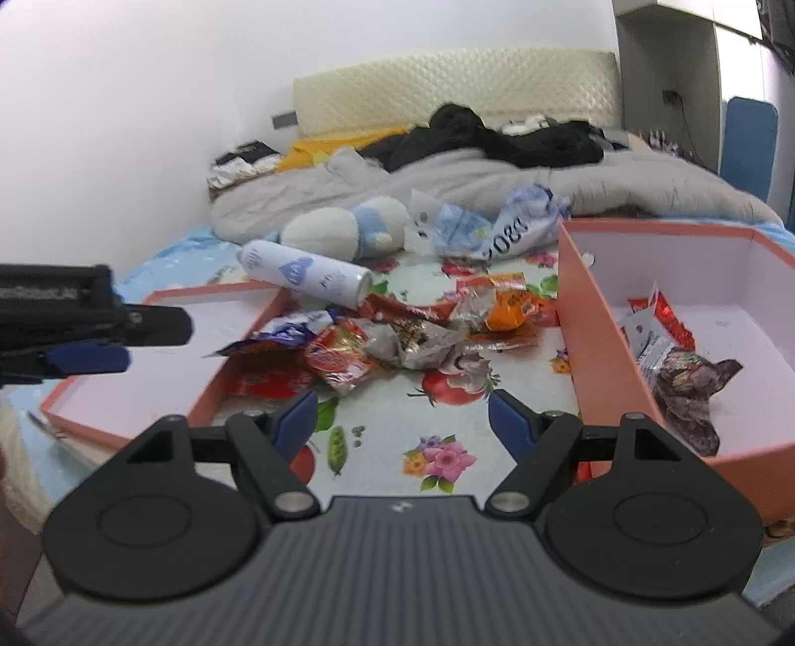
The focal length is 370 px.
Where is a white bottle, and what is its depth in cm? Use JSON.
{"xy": [335, 281], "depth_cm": 48.2}
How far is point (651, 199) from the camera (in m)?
0.642
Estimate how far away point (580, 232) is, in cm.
39.5
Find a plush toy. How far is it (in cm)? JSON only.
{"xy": [371, 229], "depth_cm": 59.4}
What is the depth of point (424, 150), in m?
0.951
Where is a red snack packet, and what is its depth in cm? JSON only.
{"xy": [338, 357], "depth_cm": 37.8}
